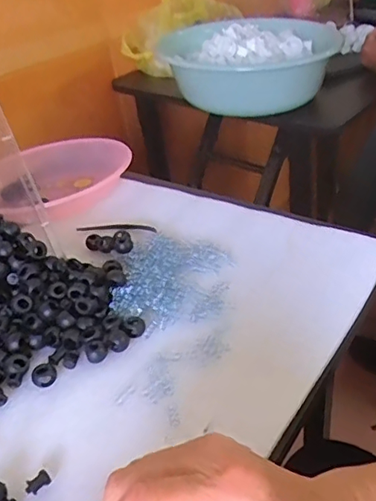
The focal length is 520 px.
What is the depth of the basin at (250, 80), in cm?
86.1
